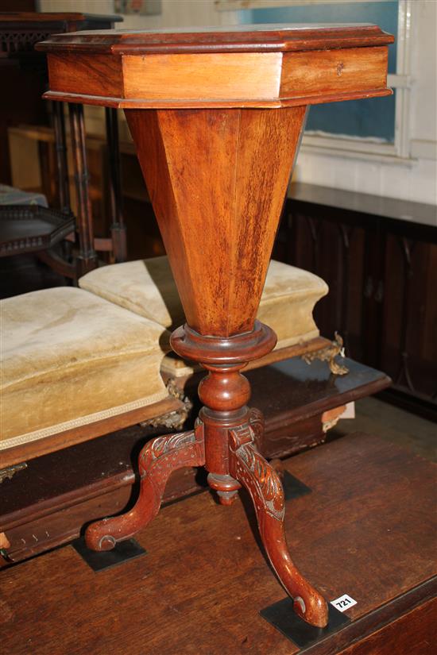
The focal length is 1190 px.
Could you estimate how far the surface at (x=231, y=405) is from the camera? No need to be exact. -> about 171 cm
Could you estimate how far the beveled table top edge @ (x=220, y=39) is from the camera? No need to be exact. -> about 139 cm
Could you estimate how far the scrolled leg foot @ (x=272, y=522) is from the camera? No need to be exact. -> about 167 cm
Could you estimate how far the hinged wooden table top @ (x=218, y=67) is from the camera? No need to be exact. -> about 140 cm
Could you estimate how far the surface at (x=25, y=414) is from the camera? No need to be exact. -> about 186 cm
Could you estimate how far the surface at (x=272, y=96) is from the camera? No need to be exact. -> about 140 cm
